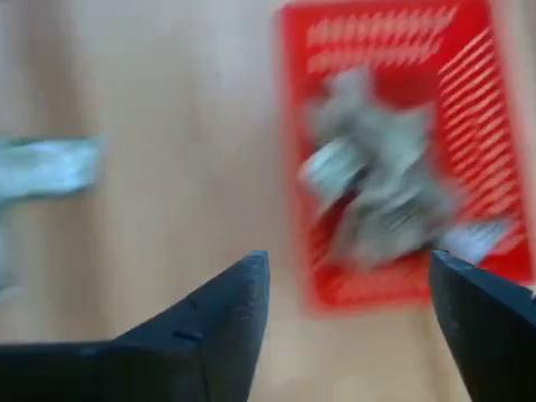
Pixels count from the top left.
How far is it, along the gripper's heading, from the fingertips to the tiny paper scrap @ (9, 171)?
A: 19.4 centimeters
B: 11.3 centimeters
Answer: B
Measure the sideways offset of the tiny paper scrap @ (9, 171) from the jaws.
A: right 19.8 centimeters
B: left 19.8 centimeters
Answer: B
